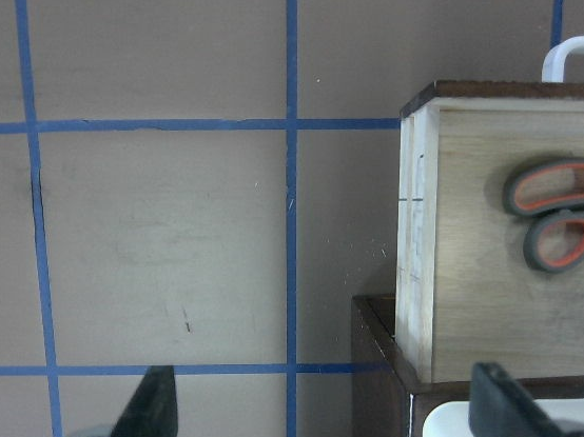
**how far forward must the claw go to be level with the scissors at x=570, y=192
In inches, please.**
Approx. 7.7 in.

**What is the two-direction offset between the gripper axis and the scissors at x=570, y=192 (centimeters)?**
Go 17.8 cm right and 4.0 cm up.

